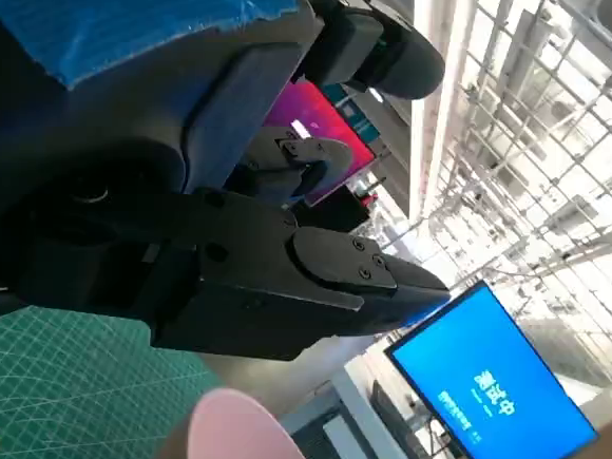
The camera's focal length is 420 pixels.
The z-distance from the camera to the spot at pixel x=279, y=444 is 36.5 cm.
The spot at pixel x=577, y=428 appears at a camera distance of 113.0 cm.
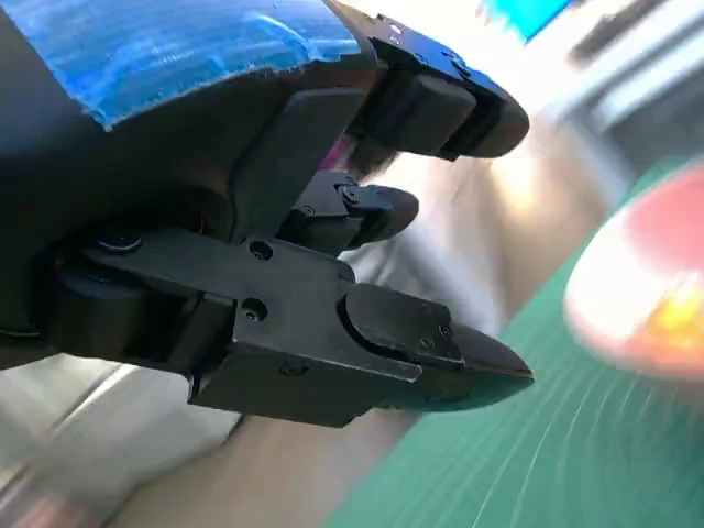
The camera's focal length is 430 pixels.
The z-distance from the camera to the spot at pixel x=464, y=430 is 40.1 cm.
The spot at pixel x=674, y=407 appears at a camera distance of 28.3 cm.
